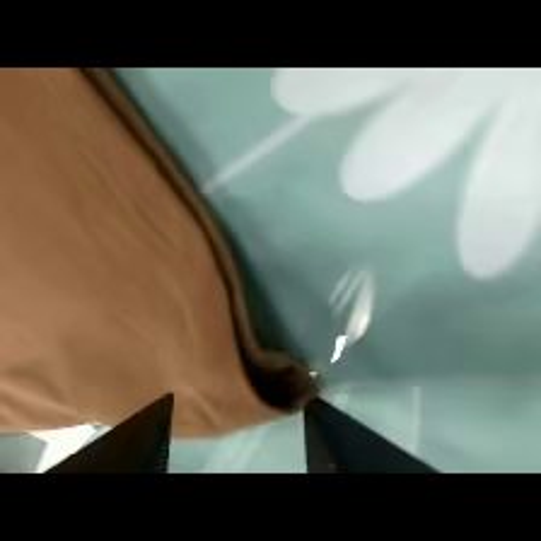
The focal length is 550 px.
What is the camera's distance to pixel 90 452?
0.463 feet

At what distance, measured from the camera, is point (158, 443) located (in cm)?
16.5

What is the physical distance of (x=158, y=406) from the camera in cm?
17.7

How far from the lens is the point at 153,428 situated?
0.524 ft

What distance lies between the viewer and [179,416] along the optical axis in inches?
9.80

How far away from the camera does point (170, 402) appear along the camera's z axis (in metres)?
0.182

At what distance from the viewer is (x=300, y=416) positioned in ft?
0.710

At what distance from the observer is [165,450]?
0.580ft

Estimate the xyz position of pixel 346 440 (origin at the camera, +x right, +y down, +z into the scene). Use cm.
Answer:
(3.0, 3.8, 15.1)

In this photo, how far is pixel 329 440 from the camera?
0.161m

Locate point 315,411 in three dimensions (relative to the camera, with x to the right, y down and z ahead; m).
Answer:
(0.026, 0.036, 0.177)
